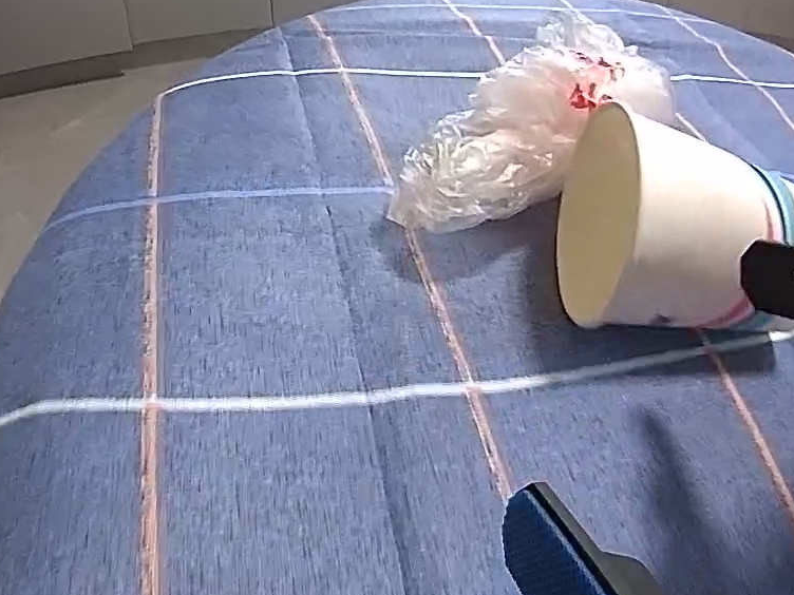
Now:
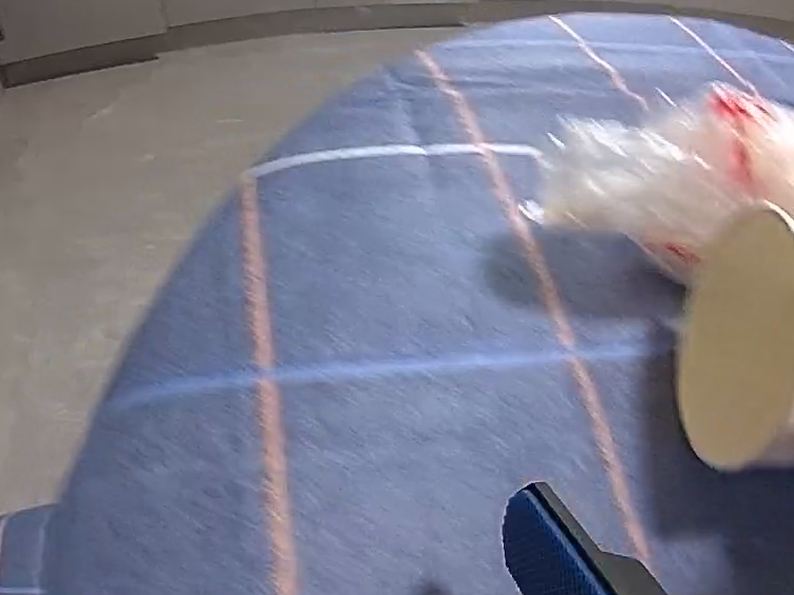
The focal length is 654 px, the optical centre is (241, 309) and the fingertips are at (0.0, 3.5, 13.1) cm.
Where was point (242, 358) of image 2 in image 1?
[140, 191]
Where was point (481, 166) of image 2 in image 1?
[340, 81]
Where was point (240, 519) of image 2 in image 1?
[124, 274]
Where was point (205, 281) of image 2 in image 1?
[119, 152]
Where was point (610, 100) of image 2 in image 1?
[464, 40]
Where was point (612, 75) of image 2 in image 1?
[470, 24]
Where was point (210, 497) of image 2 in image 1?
[105, 265]
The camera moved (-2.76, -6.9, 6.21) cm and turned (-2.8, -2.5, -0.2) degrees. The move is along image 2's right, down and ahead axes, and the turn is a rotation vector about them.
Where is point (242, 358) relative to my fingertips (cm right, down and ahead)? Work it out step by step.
Same point in image 1: (140, 191)
Lens distortion: small
Corrected for the turn = (140, 191) rotated by (2.8, 2.5, 0.2) degrees = (169, 158)
Shift in y = 158 - 358 = -200 px
Pixels from centre = 158 - 309 = -151 px
Depth = (focal length * move down - pixels from centre * move ahead) / shift = (654 * (-6.9) - (-151) * 6.21) / (-200) = (-4512.6 - (-937.71)) / (-200) = -3574.89 / (-200) = 17.9 cm
Right of the camera = (x - centre x) * depth / focal length = (242 - 241) * 17.9 / 654 = 0.0 cm
Down from the camera = (y - centre y) * depth / focal length = (358 - 309) * 17.9 / 654 = 1.3 cm
From the fingertips = (right, down, depth) - fingertips = (0.0, 1.3, 17.9) - (0.0, 3.5, 13.1) = (0.0, -2.2, 4.8) cm
Between the fingers? no
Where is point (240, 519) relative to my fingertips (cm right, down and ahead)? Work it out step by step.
Same point in image 1: (124, 274)
Lens distortion: small
Corrected for the turn = (124, 274) rotated by (2.8, 2.5, 0.2) degrees = (153, 242)
Shift in y = 242 - 519 = -277 px
Pixels from centre = 242 - 309 = -67 px
Depth = (focal length * move down - pixels from centre * move ahead) / shift = (654 * (-6.9) - (-67) * 6.21) / (-277) = (-4512.6 - (-416.07)) / (-277) = -4096.53 / (-277) = 14.8 cm
Right of the camera = (x - centre x) * depth / focal length = (240 - 241) * 14.8 / 654 = 0.0 cm
Down from the camera = (y - centre y) * depth / focal length = (519 - 309) * 14.8 / 654 = 4.8 cm
From the fingertips = (right, down, depth) - fingertips = (0.0, 4.8, 14.8) - (0.0, 3.5, 13.1) = (0.0, 1.3, 1.7) cm
Between the fingers? no
